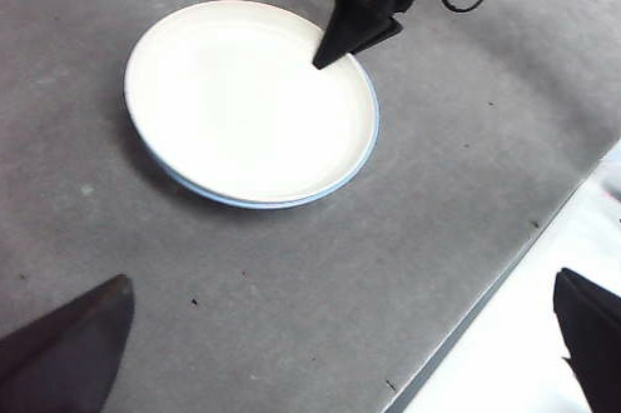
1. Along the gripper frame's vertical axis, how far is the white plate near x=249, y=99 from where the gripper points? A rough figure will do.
Down by 66 millimetres
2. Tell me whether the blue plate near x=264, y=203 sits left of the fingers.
Yep
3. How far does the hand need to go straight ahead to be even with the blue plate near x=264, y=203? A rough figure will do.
Approximately 299 millimetres
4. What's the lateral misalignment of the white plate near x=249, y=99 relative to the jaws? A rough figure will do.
Left by 89 millimetres
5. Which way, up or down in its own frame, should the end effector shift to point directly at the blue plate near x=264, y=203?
Down
